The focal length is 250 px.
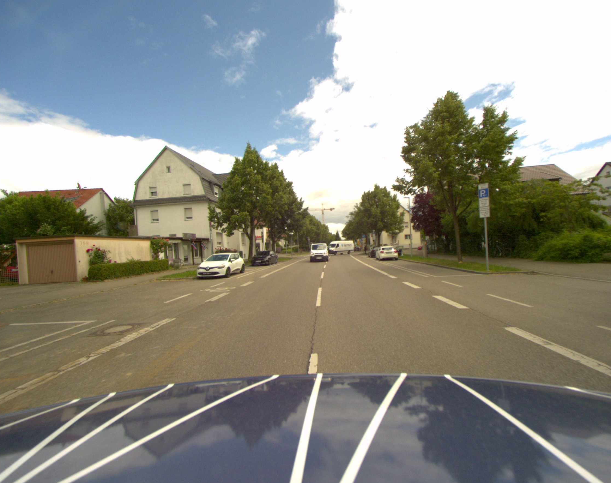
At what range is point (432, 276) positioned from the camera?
38.2 ft

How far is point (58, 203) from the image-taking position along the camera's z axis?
2186cm

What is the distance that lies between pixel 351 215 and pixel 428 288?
54.8m

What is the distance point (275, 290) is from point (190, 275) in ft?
26.6

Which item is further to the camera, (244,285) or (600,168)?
(600,168)

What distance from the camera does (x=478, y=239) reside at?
2012 centimetres

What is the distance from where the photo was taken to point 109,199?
119ft

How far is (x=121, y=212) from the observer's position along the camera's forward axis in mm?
34959

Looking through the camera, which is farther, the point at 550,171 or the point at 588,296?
the point at 550,171

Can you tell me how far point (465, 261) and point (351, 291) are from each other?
510 inches

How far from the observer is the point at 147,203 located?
101 ft

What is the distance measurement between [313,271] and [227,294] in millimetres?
8313

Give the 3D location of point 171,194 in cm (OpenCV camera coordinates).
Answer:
(-1625, -569, 3157)

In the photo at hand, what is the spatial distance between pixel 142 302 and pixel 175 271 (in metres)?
12.1

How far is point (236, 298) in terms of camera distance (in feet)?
28.6

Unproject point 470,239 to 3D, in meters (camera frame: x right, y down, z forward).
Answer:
(14.10, -0.17, 20.24)

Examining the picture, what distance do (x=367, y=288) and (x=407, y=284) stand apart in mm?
1820

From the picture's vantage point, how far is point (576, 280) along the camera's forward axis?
858cm

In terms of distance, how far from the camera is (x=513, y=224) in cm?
1701

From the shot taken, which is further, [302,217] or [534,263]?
[302,217]

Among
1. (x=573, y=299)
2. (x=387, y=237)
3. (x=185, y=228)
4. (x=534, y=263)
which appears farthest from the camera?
(x=387, y=237)

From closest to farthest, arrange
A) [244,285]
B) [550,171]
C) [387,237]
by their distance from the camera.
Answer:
[244,285] < [550,171] < [387,237]

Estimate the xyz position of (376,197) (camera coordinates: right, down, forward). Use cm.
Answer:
(1187, -715, 4033)
